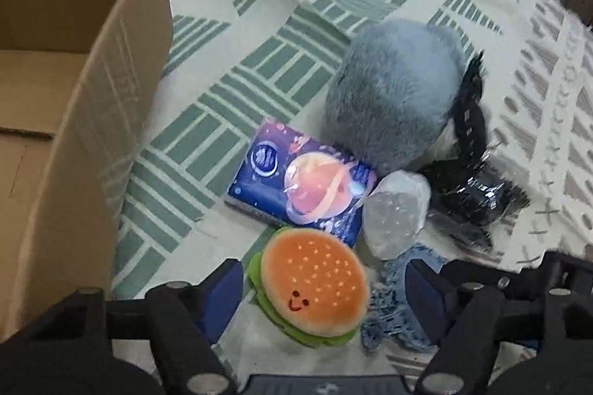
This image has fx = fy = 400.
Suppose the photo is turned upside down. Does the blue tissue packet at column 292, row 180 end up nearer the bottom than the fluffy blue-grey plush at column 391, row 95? No.
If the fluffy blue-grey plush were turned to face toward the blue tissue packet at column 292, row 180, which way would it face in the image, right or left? Left.
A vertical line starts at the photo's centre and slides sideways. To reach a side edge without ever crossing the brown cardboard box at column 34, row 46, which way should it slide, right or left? Right.
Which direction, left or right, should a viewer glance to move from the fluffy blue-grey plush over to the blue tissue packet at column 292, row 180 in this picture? Left.
